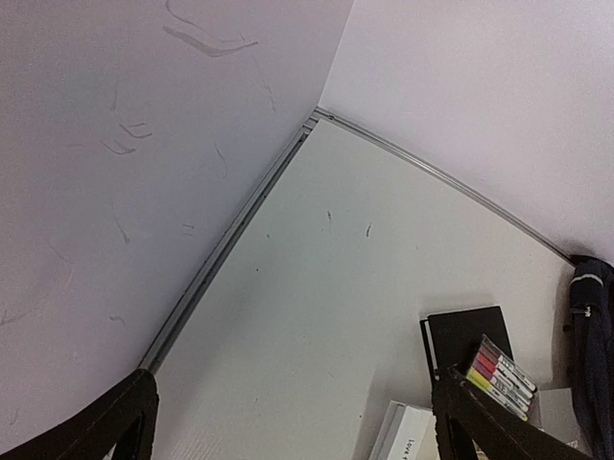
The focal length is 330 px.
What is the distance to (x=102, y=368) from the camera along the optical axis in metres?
0.237

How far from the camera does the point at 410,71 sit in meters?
0.494

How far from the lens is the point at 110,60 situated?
115mm

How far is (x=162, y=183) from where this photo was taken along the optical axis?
0.218 m

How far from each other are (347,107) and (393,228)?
0.267 m

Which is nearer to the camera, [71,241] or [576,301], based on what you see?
[71,241]

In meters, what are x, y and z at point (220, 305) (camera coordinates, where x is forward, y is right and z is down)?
(0.372, -0.093, 0.096)

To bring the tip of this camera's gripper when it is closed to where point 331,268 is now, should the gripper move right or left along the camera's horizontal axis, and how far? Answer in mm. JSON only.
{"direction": "right", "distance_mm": 43}

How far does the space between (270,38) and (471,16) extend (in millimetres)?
344

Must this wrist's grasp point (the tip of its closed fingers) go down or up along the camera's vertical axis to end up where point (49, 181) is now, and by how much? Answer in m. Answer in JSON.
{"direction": "up", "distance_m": 0.071}

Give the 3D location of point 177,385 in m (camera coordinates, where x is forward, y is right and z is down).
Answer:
(0.311, -0.133, 0.177)

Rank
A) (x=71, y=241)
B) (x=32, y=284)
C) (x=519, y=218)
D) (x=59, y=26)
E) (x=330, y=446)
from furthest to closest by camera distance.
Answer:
1. (x=519, y=218)
2. (x=330, y=446)
3. (x=71, y=241)
4. (x=32, y=284)
5. (x=59, y=26)

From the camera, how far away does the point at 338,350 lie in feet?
1.217

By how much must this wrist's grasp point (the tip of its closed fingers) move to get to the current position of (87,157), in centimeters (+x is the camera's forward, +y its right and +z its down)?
(4.0, -10.3, -8.4)

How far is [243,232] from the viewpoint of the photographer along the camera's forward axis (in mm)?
429

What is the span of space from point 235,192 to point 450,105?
1.308ft

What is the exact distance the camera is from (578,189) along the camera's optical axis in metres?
0.479

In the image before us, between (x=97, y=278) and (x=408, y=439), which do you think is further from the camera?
(x=408, y=439)

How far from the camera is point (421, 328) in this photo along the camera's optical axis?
407mm

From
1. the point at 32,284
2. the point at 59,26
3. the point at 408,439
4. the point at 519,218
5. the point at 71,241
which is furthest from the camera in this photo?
the point at 519,218

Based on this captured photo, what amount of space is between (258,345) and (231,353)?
3.2 cm

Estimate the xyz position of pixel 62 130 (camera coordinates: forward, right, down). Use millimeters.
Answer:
(110, -100, -40)

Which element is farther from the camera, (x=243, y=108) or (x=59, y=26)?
(x=243, y=108)

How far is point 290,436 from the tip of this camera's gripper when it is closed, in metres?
0.280

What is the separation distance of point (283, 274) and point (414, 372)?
21.4 centimetres

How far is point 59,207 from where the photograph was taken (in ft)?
0.420

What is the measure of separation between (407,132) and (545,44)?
0.310 metres
